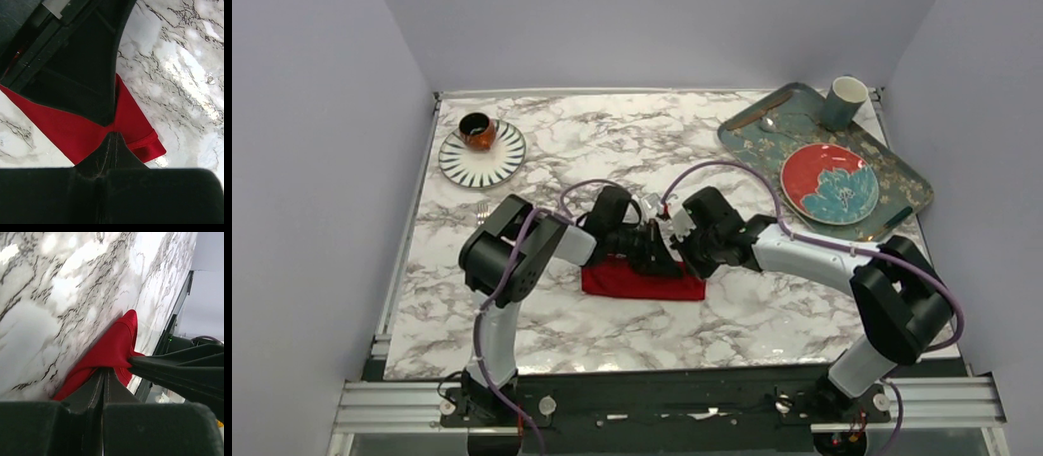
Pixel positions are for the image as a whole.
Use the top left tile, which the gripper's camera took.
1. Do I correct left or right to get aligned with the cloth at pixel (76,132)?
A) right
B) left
B
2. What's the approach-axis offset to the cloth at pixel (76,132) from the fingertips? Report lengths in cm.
1.5 centimetres
